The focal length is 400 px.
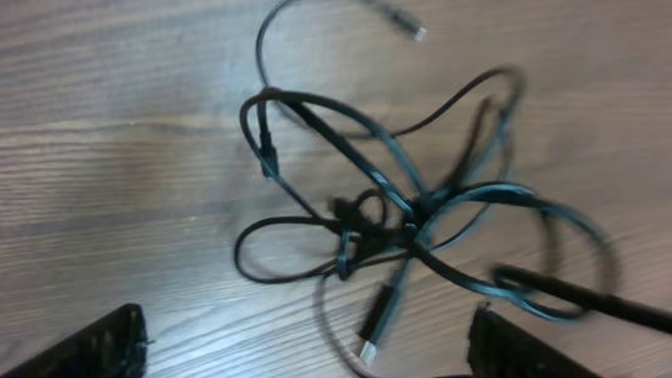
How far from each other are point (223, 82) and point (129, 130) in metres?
0.08

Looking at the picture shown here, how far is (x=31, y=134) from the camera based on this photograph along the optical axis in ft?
0.90

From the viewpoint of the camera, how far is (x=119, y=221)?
305 millimetres

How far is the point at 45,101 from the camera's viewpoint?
27.4cm

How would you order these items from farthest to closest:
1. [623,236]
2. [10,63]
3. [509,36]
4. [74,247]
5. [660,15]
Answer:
[623,236]
[660,15]
[509,36]
[74,247]
[10,63]

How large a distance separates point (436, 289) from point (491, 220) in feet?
0.30

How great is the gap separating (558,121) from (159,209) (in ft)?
1.29

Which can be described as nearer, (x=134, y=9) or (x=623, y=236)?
(x=134, y=9)

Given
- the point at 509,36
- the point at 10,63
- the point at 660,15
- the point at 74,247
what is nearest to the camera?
the point at 10,63

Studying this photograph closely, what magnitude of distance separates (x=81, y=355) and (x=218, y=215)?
10.54 inches

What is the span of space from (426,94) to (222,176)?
0.642ft

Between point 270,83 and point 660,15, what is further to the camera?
point 660,15

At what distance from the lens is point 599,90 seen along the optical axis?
43.2cm

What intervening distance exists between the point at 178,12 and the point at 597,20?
40.1cm

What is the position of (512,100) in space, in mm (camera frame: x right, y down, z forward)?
(172, -86, 400)

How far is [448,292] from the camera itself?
41.8 centimetres

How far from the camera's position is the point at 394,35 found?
1.147ft

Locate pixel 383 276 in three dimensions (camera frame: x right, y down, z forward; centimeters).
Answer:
(4.5, 8.4, 39.0)

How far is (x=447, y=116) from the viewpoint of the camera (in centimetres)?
38.0

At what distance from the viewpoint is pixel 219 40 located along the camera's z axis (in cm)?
30.5

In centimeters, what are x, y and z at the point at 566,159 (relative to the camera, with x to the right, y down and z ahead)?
(24.2, -3.1, 43.5)

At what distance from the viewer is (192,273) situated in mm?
331

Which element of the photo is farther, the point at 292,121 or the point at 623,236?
the point at 623,236
